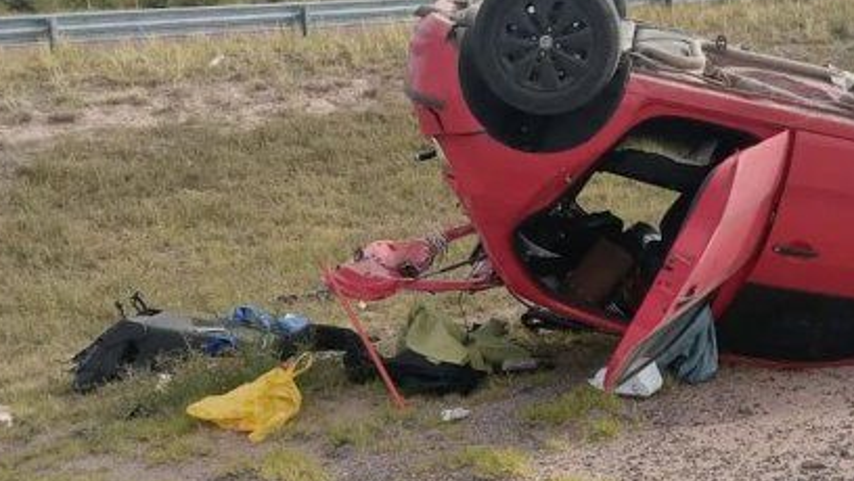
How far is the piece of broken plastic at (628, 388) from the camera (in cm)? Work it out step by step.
Opposite edges: (589, 384), (664, 377)
Real size ≈ 32.4 cm
Apparent size = √((664 - 589)² + (384 - 377)²) = 75 px
Focal length ≈ 1230 px
Depth = focal length · real size / apparent size = 1230 · 32.4 / 75 = 531.4 cm
